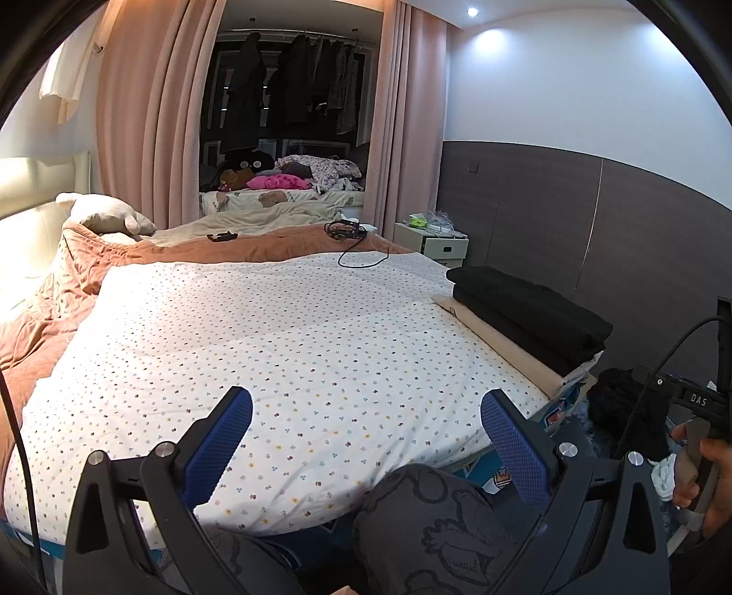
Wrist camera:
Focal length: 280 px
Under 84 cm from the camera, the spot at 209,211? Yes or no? No.
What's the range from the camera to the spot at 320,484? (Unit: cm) 28.4 cm.
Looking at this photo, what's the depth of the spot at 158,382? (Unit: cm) 37.6 cm.
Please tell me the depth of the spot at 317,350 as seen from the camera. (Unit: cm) 51.8 cm.
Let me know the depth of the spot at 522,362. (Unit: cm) 49.8 cm.
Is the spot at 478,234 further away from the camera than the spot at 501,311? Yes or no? Yes.
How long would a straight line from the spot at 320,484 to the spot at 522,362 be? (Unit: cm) 44.0 cm.
